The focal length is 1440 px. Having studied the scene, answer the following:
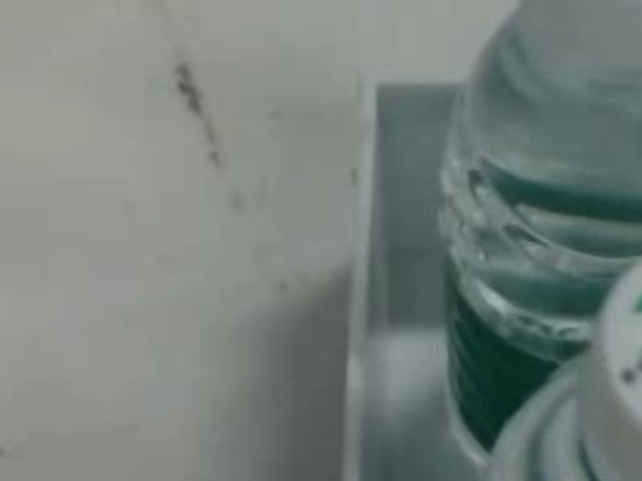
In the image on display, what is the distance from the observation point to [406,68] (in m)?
0.439

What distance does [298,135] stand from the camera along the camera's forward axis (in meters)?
0.430

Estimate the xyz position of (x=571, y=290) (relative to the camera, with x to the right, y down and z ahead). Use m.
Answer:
(0.045, 0.009, 0.259)

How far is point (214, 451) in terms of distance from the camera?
0.382 metres

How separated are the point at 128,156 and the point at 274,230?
50 millimetres

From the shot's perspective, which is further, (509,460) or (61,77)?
(61,77)

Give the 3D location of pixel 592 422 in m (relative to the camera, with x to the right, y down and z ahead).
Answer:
(0.036, 0.024, 0.187)

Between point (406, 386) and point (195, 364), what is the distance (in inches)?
2.26

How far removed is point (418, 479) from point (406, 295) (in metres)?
0.054

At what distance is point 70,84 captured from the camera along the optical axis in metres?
0.447

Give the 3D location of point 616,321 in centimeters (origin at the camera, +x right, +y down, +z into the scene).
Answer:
(3.8, 1.0, 18.2)

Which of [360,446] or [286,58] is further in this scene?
[286,58]

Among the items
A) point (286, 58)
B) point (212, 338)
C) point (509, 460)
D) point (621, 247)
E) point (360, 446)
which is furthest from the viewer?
point (286, 58)

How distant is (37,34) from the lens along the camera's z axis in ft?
1.501

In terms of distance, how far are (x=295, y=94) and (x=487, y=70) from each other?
19.7cm

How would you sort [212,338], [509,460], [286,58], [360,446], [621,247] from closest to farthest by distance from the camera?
1. [509,460]
2. [621,247]
3. [360,446]
4. [212,338]
5. [286,58]

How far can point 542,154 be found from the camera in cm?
24.0

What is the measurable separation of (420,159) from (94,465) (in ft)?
0.381

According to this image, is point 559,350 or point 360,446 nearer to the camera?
point 559,350

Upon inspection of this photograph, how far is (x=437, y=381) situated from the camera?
38.4cm

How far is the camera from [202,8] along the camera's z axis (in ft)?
1.501

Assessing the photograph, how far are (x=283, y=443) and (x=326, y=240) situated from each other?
0.063 meters

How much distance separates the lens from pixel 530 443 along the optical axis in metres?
0.216
